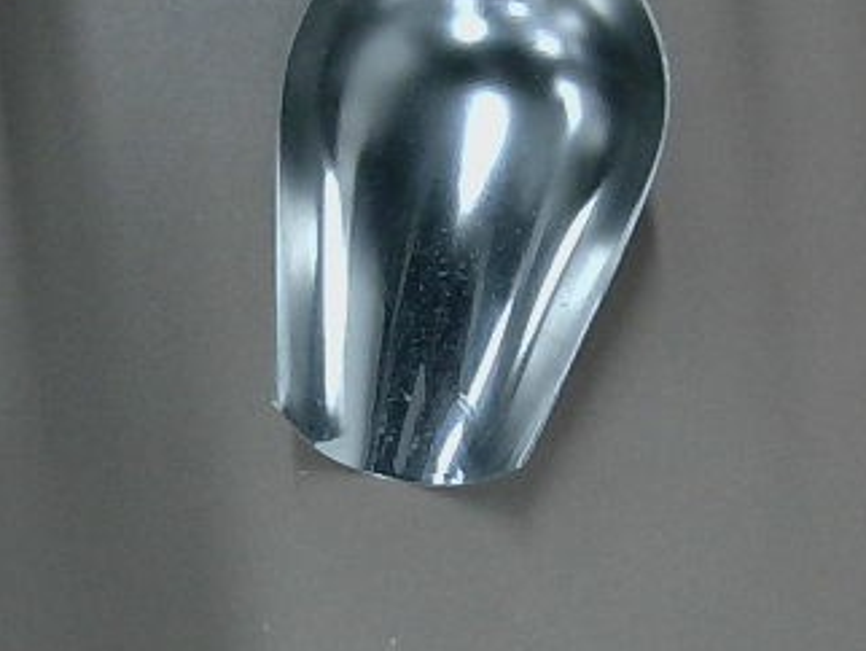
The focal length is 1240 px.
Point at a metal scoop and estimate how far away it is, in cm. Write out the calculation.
Position in the image: (474, 111)
Opposite edges: (281, 151), (660, 151)
Size in pixels = 660 - 281 = 379 px
True size ≈ 9.8 cm
Depth = focal length * true size / size in pixels = 1240 * 9.8 / 379 = 32.1 cm
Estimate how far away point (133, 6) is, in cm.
35.2
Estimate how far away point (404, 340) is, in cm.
33.5
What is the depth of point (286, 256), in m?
0.330
